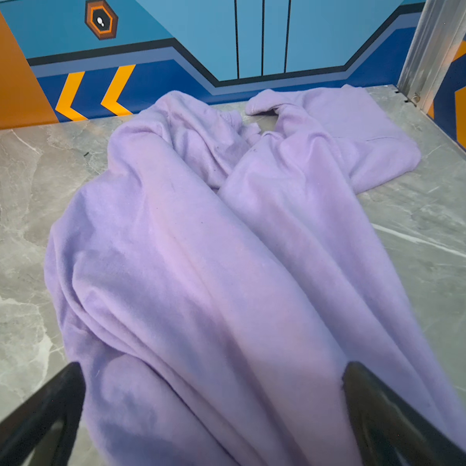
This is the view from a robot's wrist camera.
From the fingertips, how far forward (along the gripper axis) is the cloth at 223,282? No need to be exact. ~0.06 m
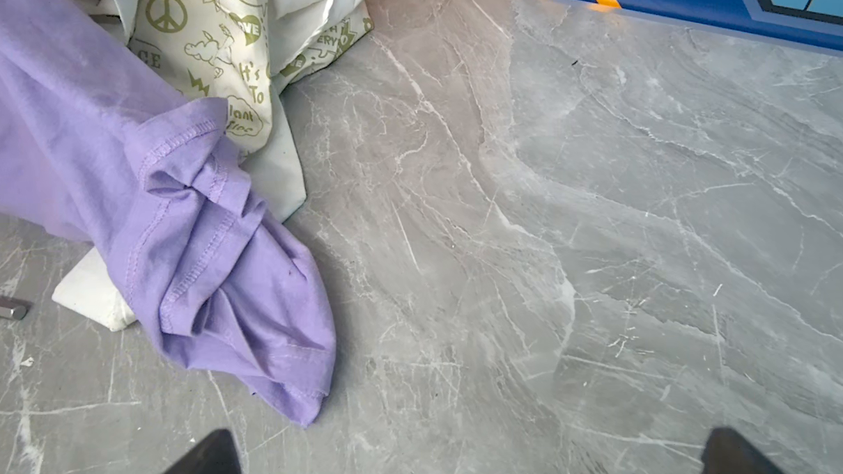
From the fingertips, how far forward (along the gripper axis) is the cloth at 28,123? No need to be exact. ~0.21 m
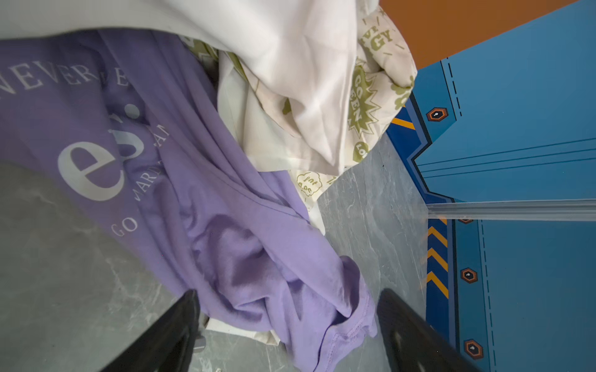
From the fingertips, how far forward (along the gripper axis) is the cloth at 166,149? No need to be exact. ~0.08 m
